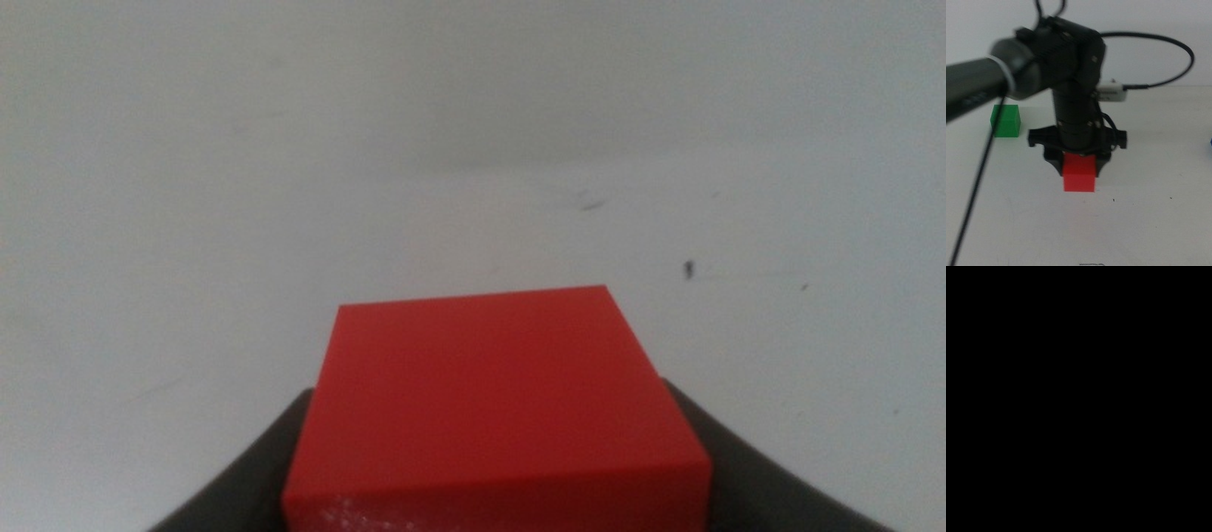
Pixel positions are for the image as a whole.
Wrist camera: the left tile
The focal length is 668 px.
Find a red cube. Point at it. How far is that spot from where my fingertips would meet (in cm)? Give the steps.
Where the fingertips would meet: at (495, 440), depth ≈ 11.9 cm
Red cube: at (496, 414), depth ≈ 9.1 cm
Forward = object depth - fingertip depth = 9.1 - 11.9 = -2.8 cm
Right of the fingertips ≈ -0.1 cm
Down from the fingertips ≈ -1.1 cm
Total distance = √(forward² + right² + down²) = √((-2.8)² + (-0.1)² + (-1.1)²) = 3.0 cm
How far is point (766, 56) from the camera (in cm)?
18.4
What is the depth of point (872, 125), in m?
0.191
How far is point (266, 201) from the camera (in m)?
0.183
